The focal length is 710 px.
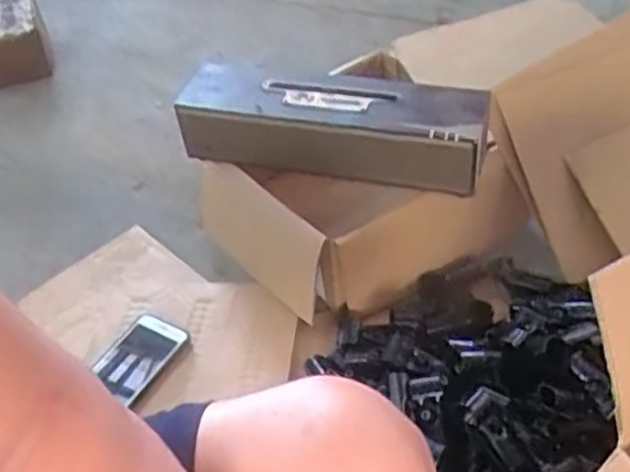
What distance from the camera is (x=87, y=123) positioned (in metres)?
1.50

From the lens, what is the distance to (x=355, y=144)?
2.941 ft

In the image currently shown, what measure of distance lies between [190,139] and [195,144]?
14 millimetres

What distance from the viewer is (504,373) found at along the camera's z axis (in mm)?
742

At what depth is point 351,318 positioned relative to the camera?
2.876ft

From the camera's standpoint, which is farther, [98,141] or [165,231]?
[98,141]

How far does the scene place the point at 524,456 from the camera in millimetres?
713

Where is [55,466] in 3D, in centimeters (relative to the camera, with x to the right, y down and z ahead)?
(-11.0, 9.8, 30.1)

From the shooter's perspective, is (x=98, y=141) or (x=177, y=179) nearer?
(x=177, y=179)

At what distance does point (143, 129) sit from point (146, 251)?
1.628 feet

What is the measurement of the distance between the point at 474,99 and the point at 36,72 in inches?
45.46

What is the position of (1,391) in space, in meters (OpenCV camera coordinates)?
(-0.131, 0.065, 0.298)

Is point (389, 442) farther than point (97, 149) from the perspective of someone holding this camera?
No

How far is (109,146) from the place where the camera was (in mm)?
1401

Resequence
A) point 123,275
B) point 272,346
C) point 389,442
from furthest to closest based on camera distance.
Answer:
1. point 123,275
2. point 272,346
3. point 389,442

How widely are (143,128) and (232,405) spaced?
1191 mm

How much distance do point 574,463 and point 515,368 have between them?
0.11 meters

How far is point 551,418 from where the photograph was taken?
2.285 ft

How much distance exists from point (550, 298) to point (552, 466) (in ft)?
0.77

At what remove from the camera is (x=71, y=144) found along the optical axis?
1.43 metres

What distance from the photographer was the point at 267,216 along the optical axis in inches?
38.02

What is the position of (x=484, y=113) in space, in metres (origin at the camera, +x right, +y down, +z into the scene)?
(0.222, -0.160, 0.922)

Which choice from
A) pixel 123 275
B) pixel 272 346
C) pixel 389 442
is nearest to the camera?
pixel 389 442
